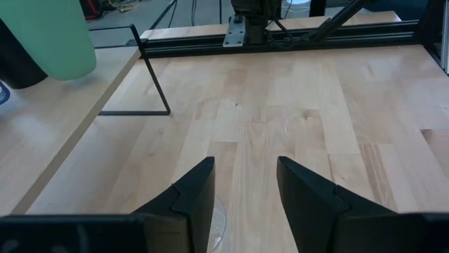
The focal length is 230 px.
<question>How far should you strafe to line up with the black tumbler?</question>
<answer>Left: 28.8 cm.</answer>
<question>How far should you strafe to line up with the dark handled mug?</question>
<answer>Left: 28.3 cm.</answer>
<question>which way in the cam pic up or down so the jaws face the black tumbler</question>
<answer>Up.</answer>
<question>Compute the depth of the black tumbler in camera coordinates.</question>
<answer>Approx. 30.5 cm.</answer>
<question>Estimate the camera's range to the dark handled mug.</question>
<answer>Approx. 27.7 cm.</answer>
